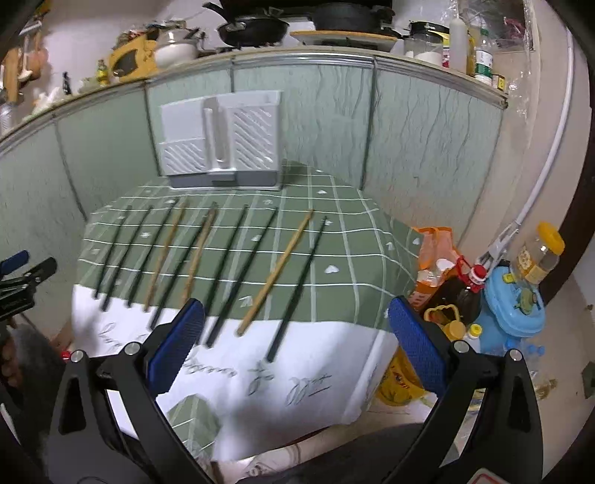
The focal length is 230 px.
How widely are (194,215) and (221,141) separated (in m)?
0.142

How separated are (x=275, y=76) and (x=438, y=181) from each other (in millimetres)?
618

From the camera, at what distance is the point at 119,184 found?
723mm

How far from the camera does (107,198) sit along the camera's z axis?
26.57 inches

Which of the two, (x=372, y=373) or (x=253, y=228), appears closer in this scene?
(x=372, y=373)

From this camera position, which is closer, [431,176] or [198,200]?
[198,200]

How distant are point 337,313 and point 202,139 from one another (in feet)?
1.181

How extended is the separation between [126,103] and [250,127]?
75.8 cm

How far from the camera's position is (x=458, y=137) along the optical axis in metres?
0.517

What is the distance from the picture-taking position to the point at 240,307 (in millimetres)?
235

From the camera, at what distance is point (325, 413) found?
0.204 metres

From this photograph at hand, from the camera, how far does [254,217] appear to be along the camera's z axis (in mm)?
359

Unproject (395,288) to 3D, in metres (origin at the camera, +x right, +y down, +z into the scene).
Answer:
(0.141, 0.071, 0.295)

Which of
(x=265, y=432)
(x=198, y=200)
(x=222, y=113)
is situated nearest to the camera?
(x=265, y=432)

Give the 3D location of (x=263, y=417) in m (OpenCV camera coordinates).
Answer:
(-0.027, 0.153, 0.150)

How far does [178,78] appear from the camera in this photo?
63.1cm

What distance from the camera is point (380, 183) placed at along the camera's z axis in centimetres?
69.4

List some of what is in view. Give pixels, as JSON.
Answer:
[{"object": "blue container", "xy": [510, 305]}]
